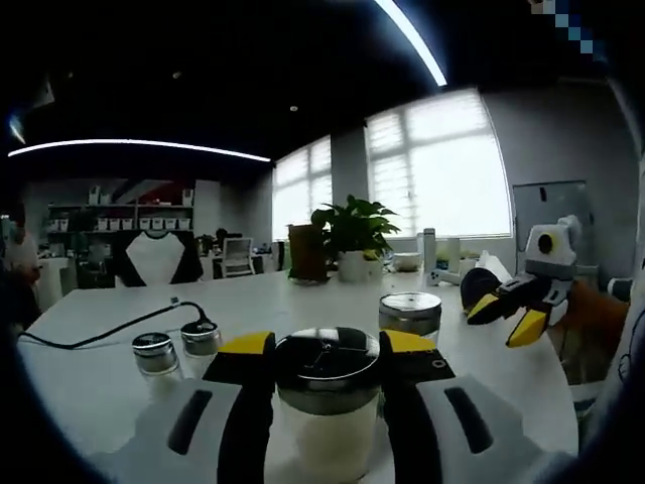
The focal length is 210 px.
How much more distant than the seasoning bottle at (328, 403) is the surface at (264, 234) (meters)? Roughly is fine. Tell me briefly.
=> About 4.4 m further away.
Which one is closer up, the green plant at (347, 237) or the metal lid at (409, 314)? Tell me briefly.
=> The metal lid, I think.
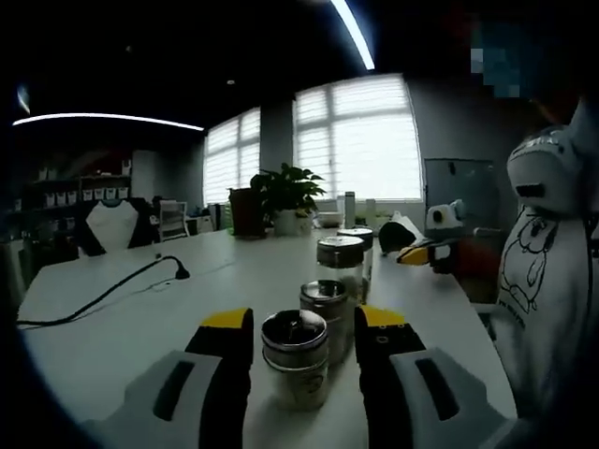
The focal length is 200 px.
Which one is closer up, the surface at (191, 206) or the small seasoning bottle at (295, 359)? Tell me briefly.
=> The small seasoning bottle at (295, 359), I think.
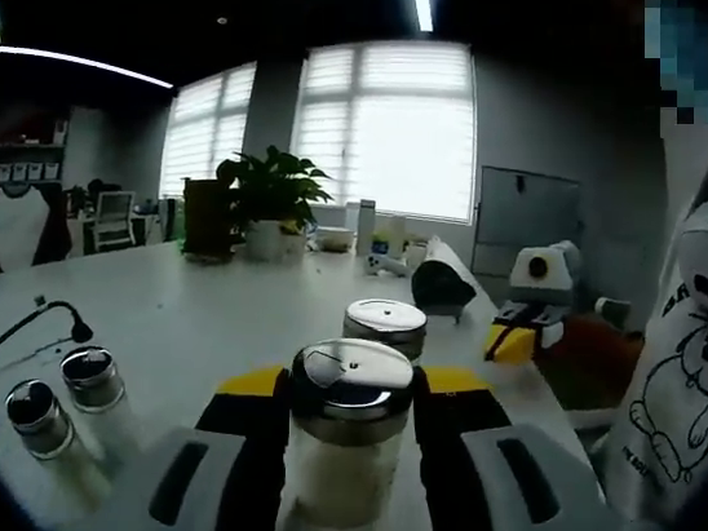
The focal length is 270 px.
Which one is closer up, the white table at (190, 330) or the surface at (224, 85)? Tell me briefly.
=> The white table at (190, 330), I think.
